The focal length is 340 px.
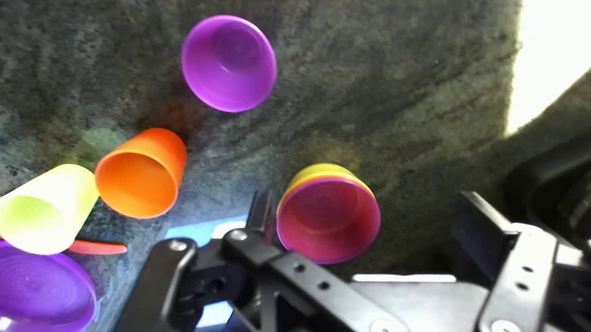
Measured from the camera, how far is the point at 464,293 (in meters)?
0.092

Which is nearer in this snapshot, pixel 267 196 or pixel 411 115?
pixel 267 196

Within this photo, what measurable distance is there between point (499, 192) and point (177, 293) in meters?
0.474

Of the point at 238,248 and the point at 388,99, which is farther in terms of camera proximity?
the point at 388,99

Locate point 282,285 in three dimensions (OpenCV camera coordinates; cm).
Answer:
(-0.4, 3.0, 8.6)

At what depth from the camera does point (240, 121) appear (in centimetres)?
38.9

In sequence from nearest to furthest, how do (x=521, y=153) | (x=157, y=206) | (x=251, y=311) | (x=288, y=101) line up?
(x=251, y=311) → (x=157, y=206) → (x=288, y=101) → (x=521, y=153)

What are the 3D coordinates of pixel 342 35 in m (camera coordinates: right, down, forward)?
(0.046, -0.138, 0.351)

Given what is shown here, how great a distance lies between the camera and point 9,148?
1.291ft

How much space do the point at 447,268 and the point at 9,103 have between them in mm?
588

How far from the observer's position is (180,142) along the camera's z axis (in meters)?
0.386

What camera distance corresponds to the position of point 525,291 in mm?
84

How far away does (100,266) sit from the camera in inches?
19.10

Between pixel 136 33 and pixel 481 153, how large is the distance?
1.371 ft

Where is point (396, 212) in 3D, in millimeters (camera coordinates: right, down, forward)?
(134, 61, 462)

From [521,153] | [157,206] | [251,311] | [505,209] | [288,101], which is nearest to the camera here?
[251,311]

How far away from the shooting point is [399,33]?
35.2 cm

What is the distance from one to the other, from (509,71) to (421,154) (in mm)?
130

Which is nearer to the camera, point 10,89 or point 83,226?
point 10,89

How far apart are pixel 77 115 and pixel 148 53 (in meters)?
0.114

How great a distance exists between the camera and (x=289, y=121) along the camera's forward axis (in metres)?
0.391

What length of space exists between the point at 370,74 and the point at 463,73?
104 mm

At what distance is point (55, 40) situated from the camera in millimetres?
342
